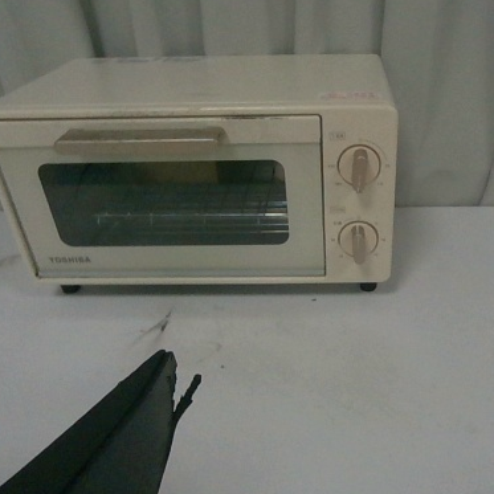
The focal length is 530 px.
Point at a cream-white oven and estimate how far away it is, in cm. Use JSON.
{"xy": [249, 133], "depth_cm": 42.5}
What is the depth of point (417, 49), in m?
0.569
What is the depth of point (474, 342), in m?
0.485
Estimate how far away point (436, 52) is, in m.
0.574
